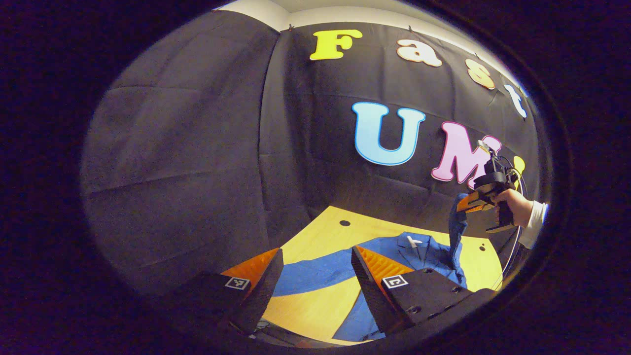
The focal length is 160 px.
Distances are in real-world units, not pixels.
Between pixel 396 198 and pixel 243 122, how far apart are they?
82.0 cm

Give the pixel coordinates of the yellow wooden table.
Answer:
[315, 305]

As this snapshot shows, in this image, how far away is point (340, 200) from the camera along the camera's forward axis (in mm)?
815

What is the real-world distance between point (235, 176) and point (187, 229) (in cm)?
35.0

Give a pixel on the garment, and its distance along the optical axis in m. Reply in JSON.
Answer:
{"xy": [419, 251], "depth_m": 0.481}

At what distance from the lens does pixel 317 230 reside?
0.61 meters

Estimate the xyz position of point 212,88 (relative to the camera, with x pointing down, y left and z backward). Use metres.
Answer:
(-0.450, 0.438, -0.447)

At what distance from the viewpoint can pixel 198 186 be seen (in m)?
0.51

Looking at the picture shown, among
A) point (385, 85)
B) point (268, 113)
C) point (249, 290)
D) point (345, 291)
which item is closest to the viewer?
point (249, 290)

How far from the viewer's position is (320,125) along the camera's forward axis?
0.71 meters

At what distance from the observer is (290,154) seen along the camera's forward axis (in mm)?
796

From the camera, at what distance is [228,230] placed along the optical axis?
0.62 meters

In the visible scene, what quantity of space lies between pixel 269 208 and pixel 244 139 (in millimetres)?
424

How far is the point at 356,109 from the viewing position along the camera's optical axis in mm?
605

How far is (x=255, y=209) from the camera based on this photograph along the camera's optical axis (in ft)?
2.43

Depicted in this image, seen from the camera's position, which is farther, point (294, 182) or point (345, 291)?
point (294, 182)

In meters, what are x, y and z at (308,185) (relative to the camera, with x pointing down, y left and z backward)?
(0.021, 0.034, -0.853)

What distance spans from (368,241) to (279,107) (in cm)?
81.4

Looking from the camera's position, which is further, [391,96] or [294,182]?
[294,182]
